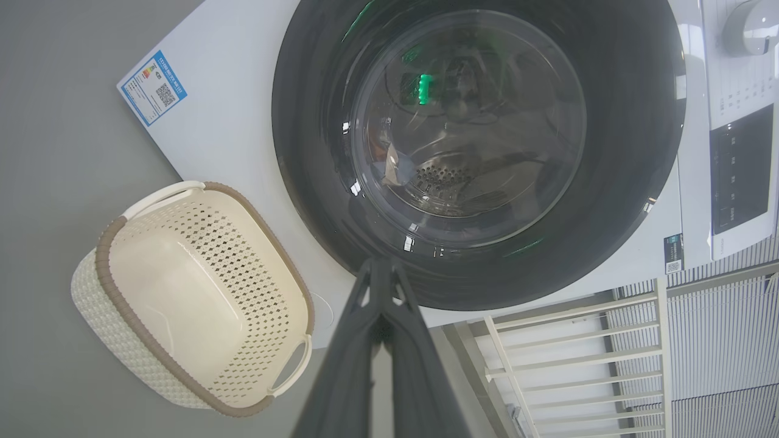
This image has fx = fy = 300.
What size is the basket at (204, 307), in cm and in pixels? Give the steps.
True span ≈ 29.2 cm
Edges: (126, 211), (277, 396)
Span in pixels = √((277 - 126)² + (396 - 211)²) = 239 px
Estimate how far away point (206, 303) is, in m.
0.507
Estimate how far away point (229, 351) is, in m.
0.506
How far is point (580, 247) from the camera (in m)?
0.397
